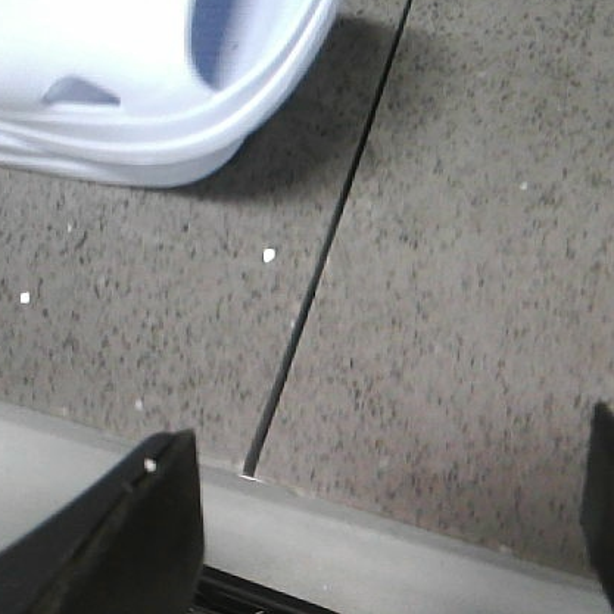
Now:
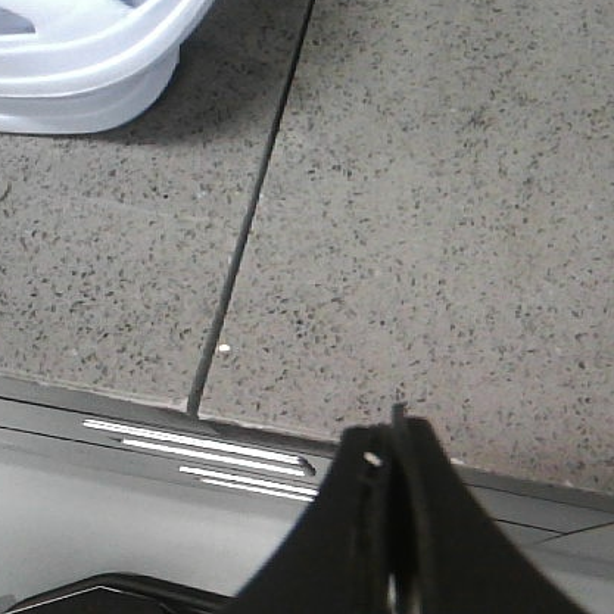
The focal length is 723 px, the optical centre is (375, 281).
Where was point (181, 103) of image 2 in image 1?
[256, 160]
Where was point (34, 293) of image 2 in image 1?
[104, 342]
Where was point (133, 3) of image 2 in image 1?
[217, 85]
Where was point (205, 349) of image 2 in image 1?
[264, 412]
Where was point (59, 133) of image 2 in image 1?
[136, 185]
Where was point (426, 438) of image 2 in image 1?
on the gripper
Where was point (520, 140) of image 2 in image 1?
[590, 223]
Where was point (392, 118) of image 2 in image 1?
[461, 191]
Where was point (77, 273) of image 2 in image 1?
[146, 325]
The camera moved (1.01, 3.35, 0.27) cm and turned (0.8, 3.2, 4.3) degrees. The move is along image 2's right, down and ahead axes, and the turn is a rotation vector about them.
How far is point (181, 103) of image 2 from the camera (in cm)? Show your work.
Match in image 1: (256, 160)
Lens distortion: small
Without the rotation = (256, 160) rotated by (-0.8, -3.2, -4.3) degrees = (206, 180)
Shift in y = 180 - 103 = 77 px
Pixels from centre = 180 - 281 = -101 px
Depth = (focal length * move down - pixels from centre * move ahead) / shift = (723 * 3.35 - (-101) * 0.27) / 77 = (2422.05 - (-27.27)) / 77 = 2449.32 / 77 = 31.8 cm
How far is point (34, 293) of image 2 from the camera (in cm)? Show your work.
Match in image 1: (104, 342)
Lens distortion: small
Without the rotation = (104, 342) rotated by (-0.8, -3.2, -4.3) degrees = (62, 376)
Shift in y = 376 - 293 = 83 px
Pixels from centre = 376 - 281 = 95 px
Depth = (focal length * move down - pixels from centre * move ahead) / shift = (723 * 3.35 - 95 * 0.27) / 83 = (2422.05 - 25.65) / 83 = 2396.4 / 83 = 28.9 cm
